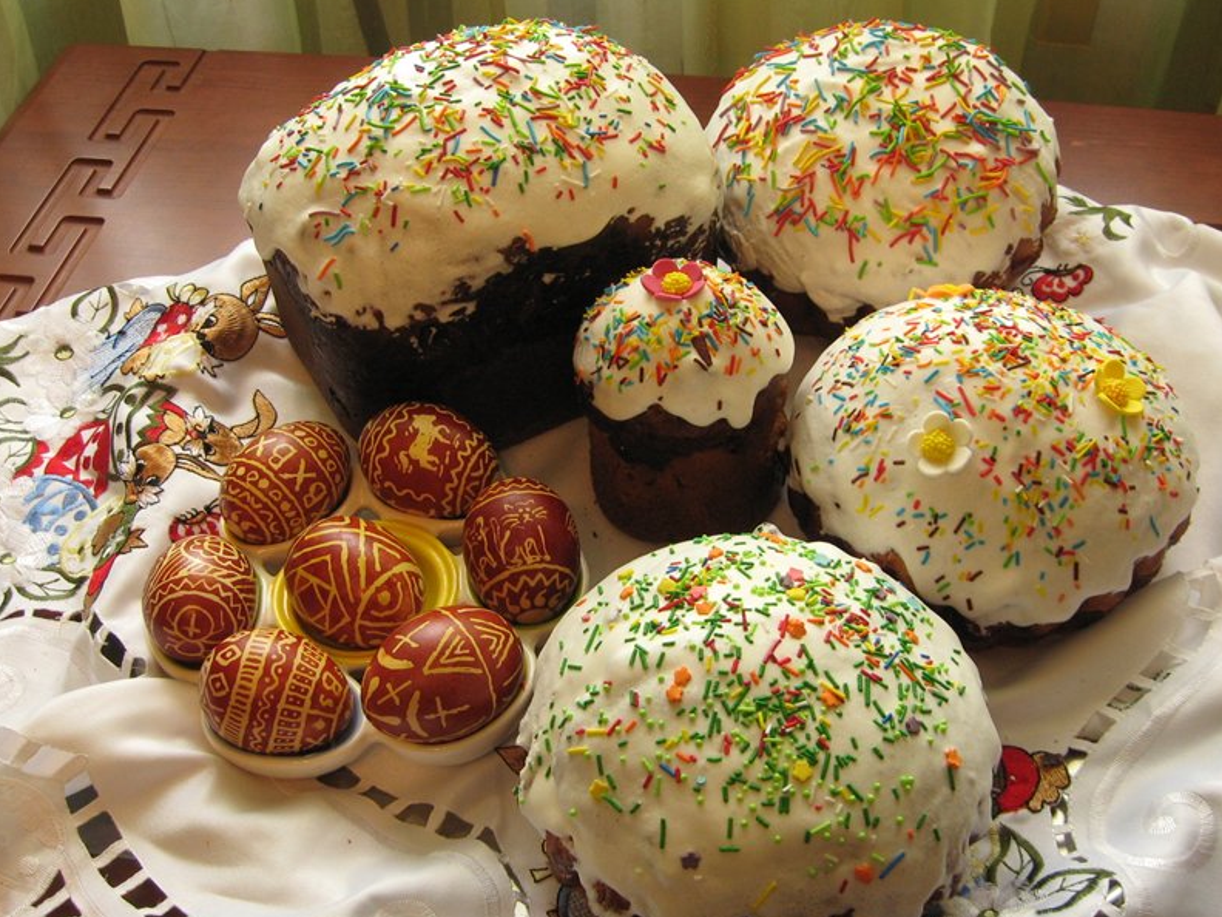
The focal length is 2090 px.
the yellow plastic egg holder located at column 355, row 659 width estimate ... 14.0 cm
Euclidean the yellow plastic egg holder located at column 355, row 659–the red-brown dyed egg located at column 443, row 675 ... 4.9 cm
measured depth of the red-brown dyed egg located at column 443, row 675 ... 65.7 cm
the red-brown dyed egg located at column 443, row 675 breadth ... 4.0 cm
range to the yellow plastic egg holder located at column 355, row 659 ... 69.3 cm
